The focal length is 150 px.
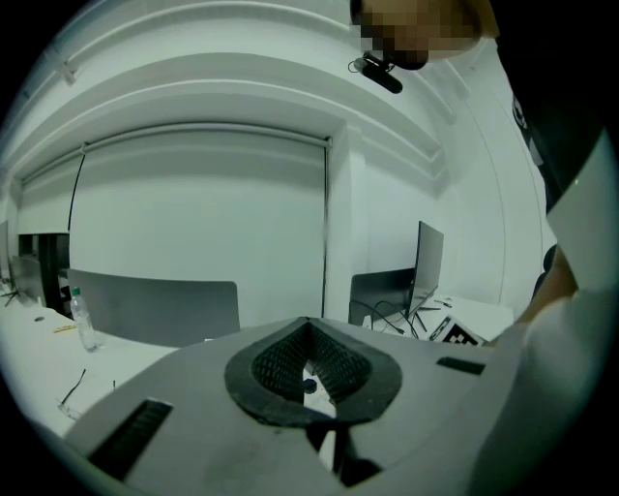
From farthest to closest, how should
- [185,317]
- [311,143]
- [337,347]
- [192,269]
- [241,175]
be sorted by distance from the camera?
[311,143] → [241,175] → [192,269] → [185,317] → [337,347]

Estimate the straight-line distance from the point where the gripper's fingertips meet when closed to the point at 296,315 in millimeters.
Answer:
745

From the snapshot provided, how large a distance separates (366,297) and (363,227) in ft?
1.055

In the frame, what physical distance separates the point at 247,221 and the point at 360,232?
0.541 meters

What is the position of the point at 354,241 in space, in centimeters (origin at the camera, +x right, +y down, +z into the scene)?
(20.6, -2.1, 63.7)

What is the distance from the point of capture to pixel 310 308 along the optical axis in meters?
0.801

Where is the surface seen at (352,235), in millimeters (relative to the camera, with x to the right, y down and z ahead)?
(196, -47, 635)

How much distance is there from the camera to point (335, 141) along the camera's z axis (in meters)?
0.755

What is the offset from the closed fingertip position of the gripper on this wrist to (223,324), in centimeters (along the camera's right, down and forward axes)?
(-28.2, 19.8, 29.0)

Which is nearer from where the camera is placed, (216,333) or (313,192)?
(216,333)

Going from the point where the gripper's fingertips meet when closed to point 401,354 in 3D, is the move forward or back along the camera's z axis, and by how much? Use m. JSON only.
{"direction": "back", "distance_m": 0.062}

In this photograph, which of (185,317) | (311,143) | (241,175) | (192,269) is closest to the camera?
(185,317)

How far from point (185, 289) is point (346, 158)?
0.865 m

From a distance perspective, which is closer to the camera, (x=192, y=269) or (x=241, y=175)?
(x=192, y=269)

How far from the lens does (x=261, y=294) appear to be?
0.703 metres

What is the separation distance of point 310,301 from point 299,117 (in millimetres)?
1016

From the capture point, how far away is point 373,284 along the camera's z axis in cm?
60.9

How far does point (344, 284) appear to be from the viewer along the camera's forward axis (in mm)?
665

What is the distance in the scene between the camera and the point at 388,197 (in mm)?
768

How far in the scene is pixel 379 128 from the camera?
2.474ft

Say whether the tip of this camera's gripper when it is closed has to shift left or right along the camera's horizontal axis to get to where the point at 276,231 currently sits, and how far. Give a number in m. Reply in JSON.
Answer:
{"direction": "left", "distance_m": 0.173}

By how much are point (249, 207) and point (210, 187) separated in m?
0.220

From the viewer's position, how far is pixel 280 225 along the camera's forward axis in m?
0.733

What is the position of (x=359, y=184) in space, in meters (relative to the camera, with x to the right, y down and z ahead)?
(0.243, -0.298, 0.650)

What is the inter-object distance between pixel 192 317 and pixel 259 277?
363 mm

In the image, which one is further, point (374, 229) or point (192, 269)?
point (374, 229)

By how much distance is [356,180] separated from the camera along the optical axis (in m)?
0.645
